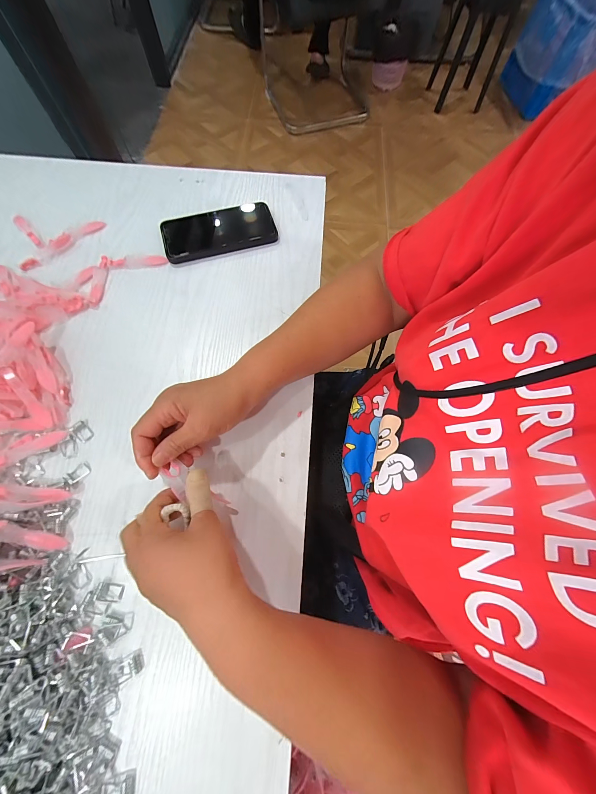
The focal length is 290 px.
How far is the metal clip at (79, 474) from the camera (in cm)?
30.5
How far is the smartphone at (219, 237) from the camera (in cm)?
41.2
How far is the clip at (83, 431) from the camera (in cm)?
31.9
